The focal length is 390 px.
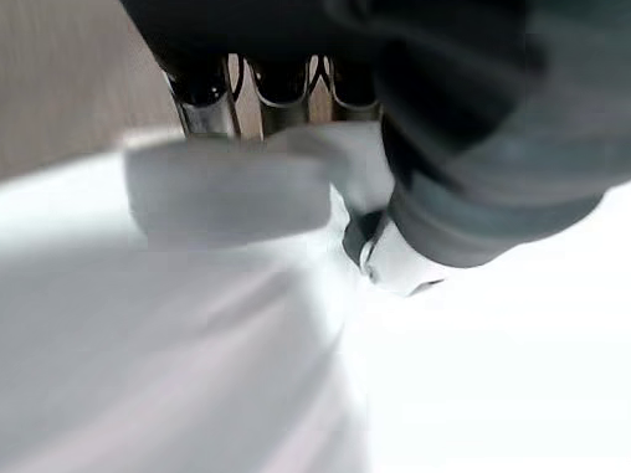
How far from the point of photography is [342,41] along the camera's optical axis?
77 millimetres

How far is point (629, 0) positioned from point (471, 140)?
21 millimetres

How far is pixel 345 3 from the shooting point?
0.211ft

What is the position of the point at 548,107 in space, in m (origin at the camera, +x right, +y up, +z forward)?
(0.029, 0.016, 0.052)

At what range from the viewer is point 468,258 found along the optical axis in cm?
8.7

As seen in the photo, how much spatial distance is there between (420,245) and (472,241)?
0.011 meters

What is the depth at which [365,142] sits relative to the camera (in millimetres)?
111

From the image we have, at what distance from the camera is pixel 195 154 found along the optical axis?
121mm

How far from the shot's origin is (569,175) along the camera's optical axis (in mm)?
61

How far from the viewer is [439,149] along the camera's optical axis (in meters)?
0.063

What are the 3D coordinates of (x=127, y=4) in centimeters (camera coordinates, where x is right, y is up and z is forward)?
(-4.3, 5.2, 9.1)

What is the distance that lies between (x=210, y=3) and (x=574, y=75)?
0.062 metres

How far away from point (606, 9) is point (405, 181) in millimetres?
35

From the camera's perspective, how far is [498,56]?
0.167ft
